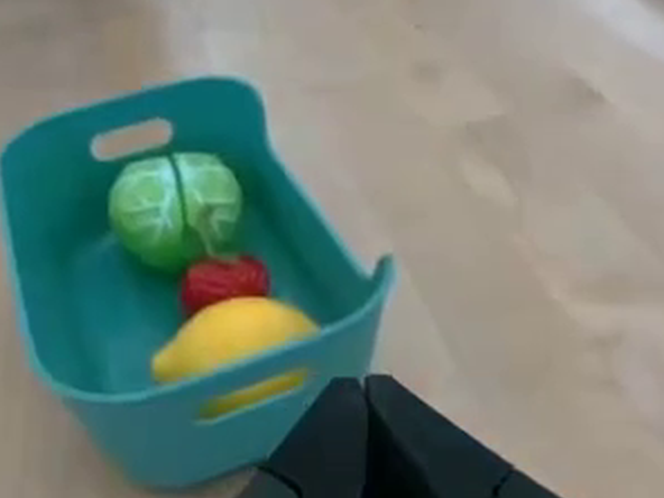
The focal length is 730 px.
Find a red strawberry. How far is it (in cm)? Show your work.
Location: (232, 277)
Edges: (181, 291), (265, 268)
Span in the image = sqrt((265 - 181)^2 + (291 - 268)^2) = 87 px
Real span ≈ 3.1 cm
Distance from the camera = focal length * real span / span in the image = 730 * 3.1 / 87 = 26.0 cm
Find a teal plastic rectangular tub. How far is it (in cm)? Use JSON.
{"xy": [97, 303], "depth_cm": 28.8}
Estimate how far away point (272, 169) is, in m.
0.29
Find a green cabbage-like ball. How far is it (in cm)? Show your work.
Location: (178, 203)
Edges: (108, 211), (241, 211)
Span in the image = 241 - 108 = 133 px
Real span ≈ 5.1 cm
Distance from the camera = focal length * real span / span in the image = 730 * 5.1 / 133 = 28.0 cm
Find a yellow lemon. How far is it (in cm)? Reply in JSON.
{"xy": [236, 326], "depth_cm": 21.7}
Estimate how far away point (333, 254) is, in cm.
25.0
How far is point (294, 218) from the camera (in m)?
0.28
